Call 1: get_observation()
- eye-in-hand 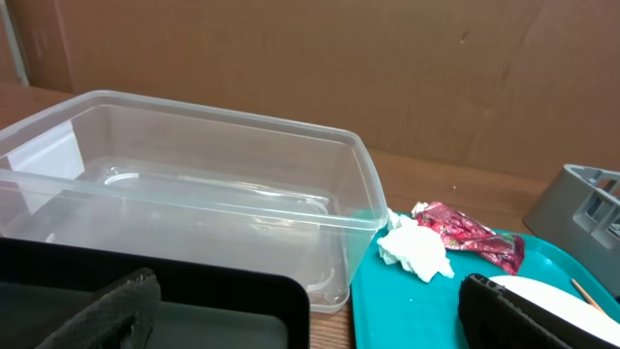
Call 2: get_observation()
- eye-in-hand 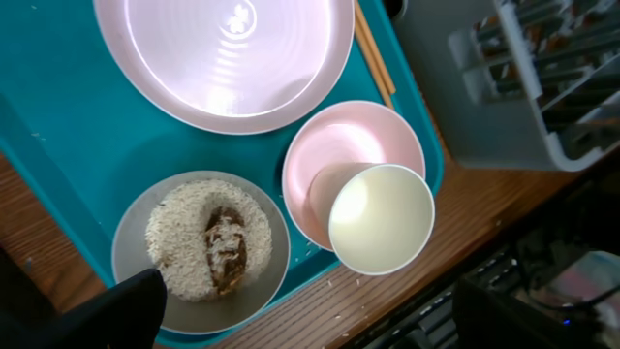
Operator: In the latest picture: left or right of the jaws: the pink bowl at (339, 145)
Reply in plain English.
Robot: That's right.
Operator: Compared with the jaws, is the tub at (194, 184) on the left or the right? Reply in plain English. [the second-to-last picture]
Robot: Left, as far as I can tell.
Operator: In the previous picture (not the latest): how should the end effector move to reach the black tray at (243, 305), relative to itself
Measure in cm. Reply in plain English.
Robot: Head 5.6 cm left, 14.2 cm down and 11.8 cm forward.
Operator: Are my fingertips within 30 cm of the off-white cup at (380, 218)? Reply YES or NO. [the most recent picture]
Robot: YES
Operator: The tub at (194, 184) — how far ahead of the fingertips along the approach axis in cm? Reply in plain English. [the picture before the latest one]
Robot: Something like 28.9 cm.
